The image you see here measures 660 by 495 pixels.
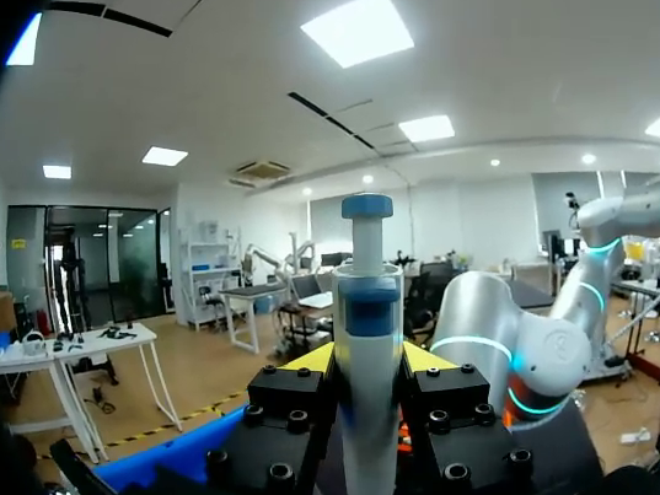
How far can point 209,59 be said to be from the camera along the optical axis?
1444 mm

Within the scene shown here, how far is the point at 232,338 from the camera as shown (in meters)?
3.244

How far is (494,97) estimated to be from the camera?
75.17 inches

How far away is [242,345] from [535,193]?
567.7cm

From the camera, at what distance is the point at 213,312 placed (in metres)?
4.233

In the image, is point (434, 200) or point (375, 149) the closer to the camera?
point (375, 149)

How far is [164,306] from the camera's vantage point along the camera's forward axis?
196.73 inches

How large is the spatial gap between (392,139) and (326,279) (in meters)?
3.417

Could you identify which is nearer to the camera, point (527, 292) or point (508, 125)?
point (527, 292)

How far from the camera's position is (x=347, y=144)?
3.411m

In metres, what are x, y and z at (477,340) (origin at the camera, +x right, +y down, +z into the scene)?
(0.148, 0.097, 0.224)

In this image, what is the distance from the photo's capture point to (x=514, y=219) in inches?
161.53

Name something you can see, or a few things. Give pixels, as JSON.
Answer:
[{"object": "pipette", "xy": [368, 308]}]

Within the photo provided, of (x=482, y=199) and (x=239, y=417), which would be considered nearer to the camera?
(x=239, y=417)

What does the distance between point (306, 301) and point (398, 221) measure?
3.727 meters

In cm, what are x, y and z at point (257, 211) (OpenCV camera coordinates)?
(-164.9, -79.3, 571.6)

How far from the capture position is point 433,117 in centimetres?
248.4

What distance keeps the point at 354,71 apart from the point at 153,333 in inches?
97.30
